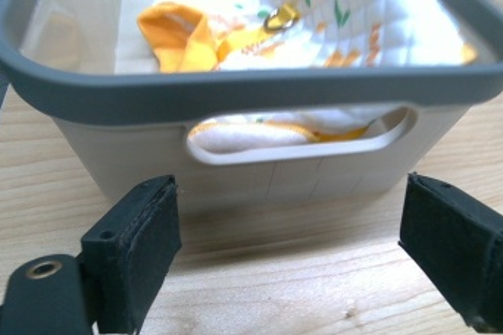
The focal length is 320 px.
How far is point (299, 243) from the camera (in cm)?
16.2
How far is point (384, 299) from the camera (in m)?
0.149
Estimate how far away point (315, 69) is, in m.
0.096
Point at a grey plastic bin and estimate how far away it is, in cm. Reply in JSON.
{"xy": [124, 122], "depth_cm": 9.4}
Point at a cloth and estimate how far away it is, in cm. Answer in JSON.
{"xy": [206, 35], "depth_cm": 20.5}
